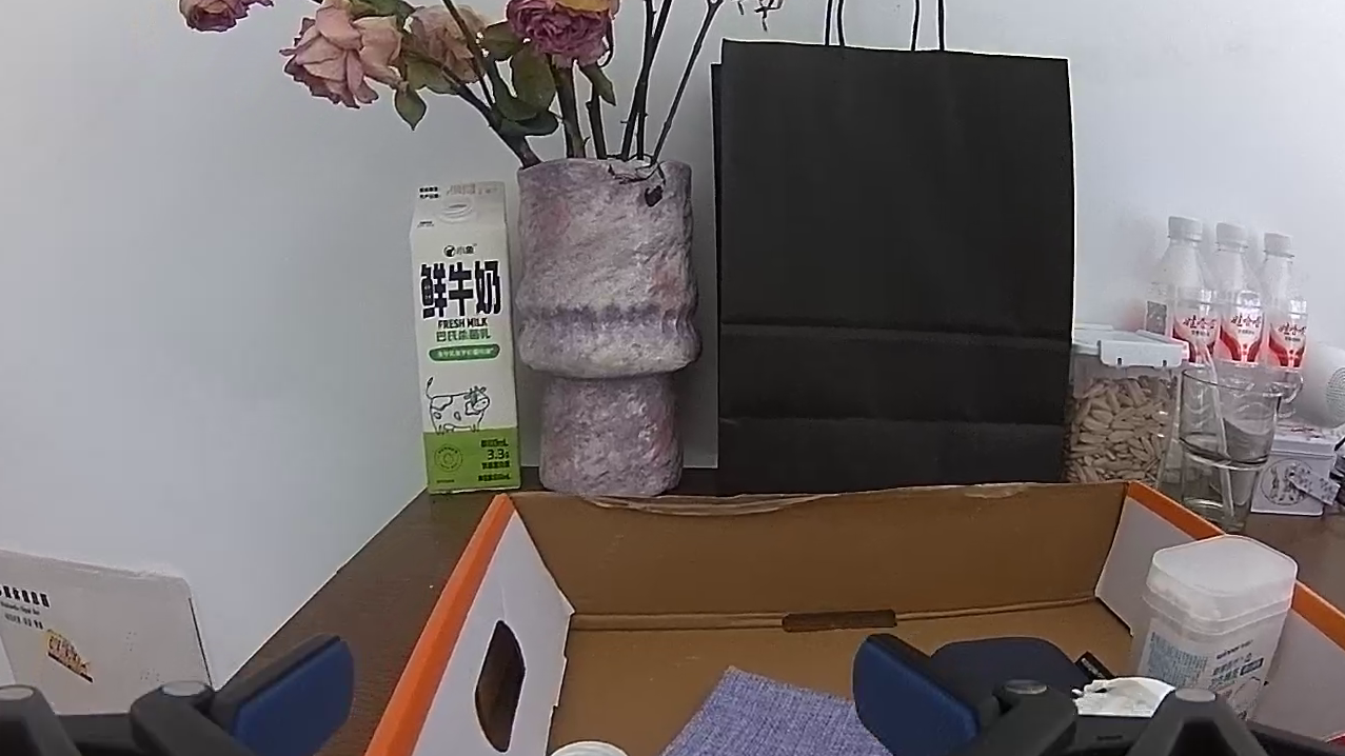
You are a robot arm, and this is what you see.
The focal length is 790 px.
* **real distance the milk carton at (461, 266) to the black paper bag at (894, 196) (centimetres):** 30.8
* **the milk carton at (461, 266) measured width (centimetres):** 7.1
* **range to the black paper bag at (894, 196) (centimetres):** 48.6
* **the milk carton at (461, 266) estimated length (centimetres):** 23.1
* **distance from camera to the milk carton at (461, 266) (centimetres):** 55.2
